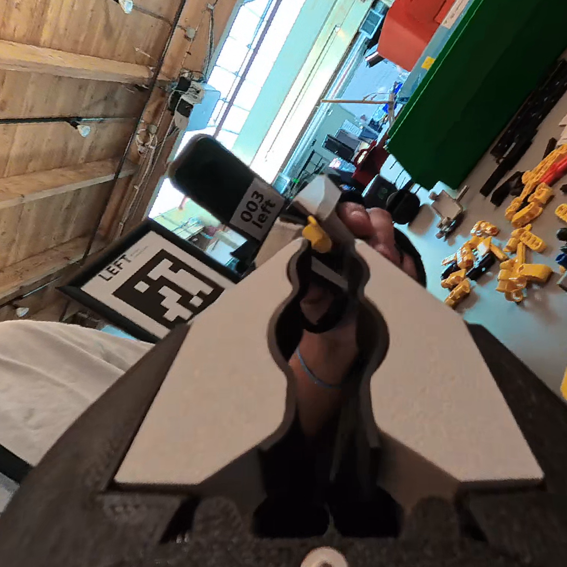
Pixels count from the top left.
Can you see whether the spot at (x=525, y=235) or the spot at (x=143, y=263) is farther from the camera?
The spot at (x=143, y=263) sits farther back.

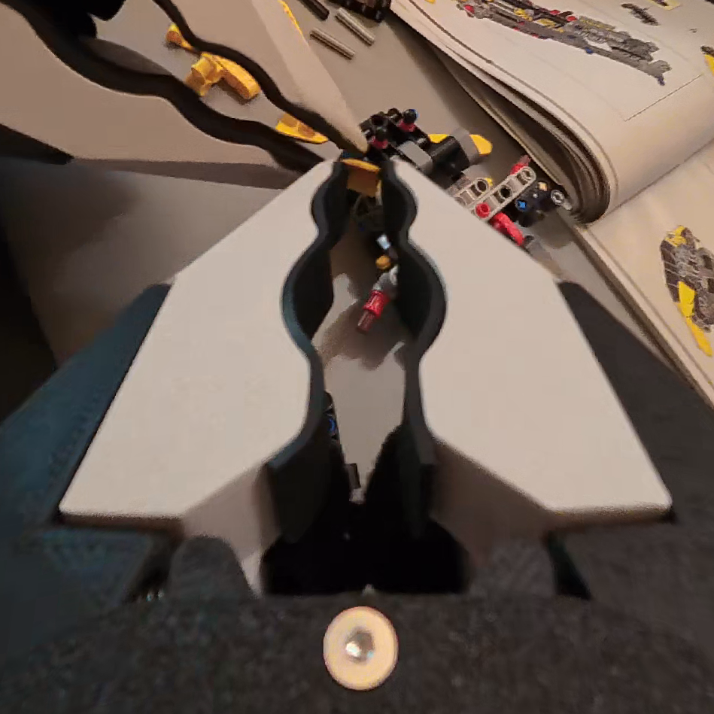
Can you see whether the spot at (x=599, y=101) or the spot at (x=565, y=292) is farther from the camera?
The spot at (x=599, y=101) sits farther back.

